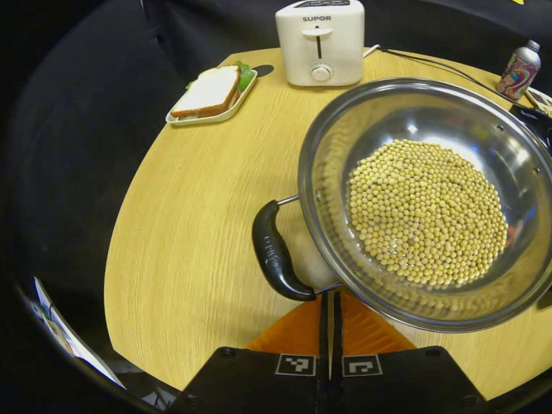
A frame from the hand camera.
Of pixel [276, 114] and pixel [400, 312], which is a longer way from the camera?
=> pixel [276, 114]
Of pixel [288, 328] and pixel [315, 93], which is a longer way from the camera?
=> pixel [315, 93]
Of pixel [341, 151] and pixel [235, 54], which is a longer way from the camera?
=> pixel [235, 54]
Tell me the distance from the viewpoint to pixel [458, 212]. Report lengths in mm. A rough figure will do.
=> 163 millimeters
Distance, pixel [458, 212] to pixel [341, 151]? Report lengths in mm. A rough figure will do.
=> 136 millimeters
If you stretched a string from pixel [400, 312] straight to pixel [288, 328], how long would it be? Report lengths in mm. A rough figure will do.
=> 63 millimeters
Please compute the straight-line distance between pixel [276, 114] and pixel [315, 93]. Report lengths in mm. A rough figure will do.
=> 72 millimeters
